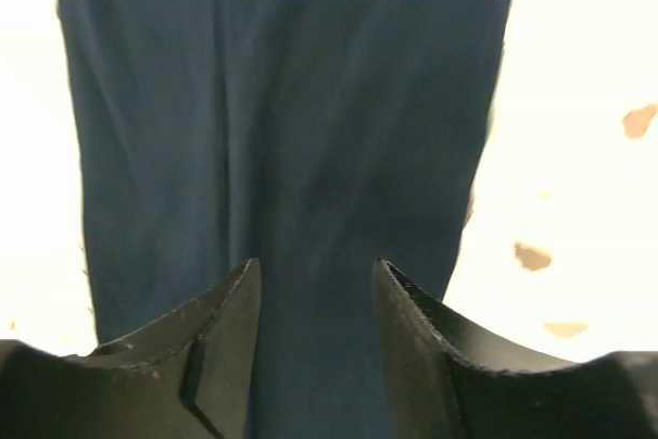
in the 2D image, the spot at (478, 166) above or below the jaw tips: above
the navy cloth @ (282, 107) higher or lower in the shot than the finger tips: higher
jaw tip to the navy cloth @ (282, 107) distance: 9.3 centimeters
